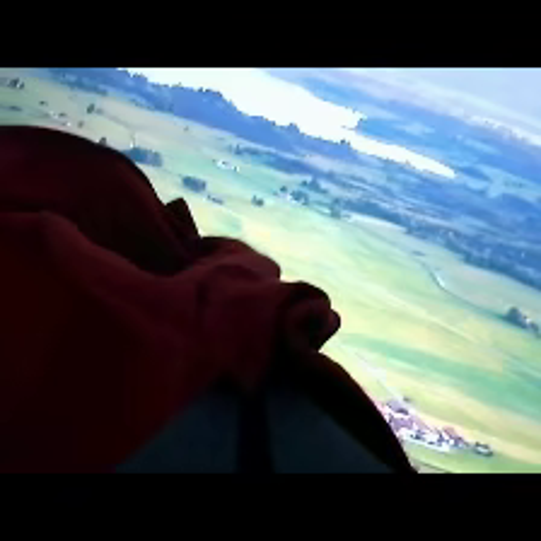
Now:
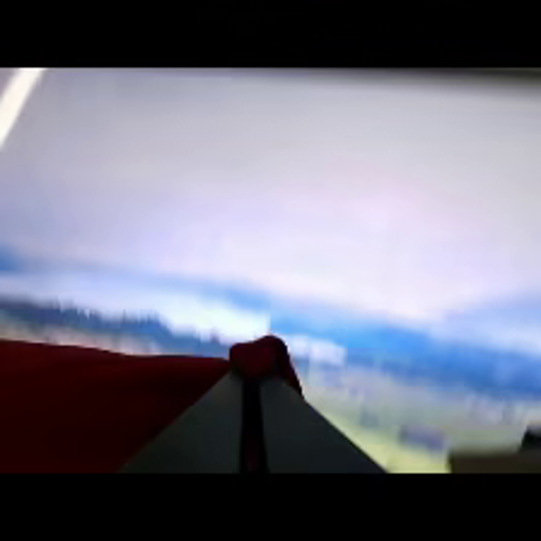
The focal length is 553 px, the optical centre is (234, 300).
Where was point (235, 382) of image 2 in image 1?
on the gripper
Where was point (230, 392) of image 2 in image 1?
on the gripper
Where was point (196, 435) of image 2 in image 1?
on the gripper
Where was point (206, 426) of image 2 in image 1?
on the gripper
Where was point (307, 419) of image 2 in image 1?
on the gripper
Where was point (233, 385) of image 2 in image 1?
on the gripper
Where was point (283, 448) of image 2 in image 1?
on the gripper
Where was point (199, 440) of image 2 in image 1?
on the gripper
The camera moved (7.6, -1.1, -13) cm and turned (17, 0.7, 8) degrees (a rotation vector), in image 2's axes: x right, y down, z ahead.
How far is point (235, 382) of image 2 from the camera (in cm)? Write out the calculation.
Match in image 1: it moves with the camera, so can't triangulate
Estimated depth ≈ 15.3 cm
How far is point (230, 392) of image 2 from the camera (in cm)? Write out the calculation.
Match in image 1: it moves with the camera, so can't triangulate
Estimated depth ≈ 14.7 cm
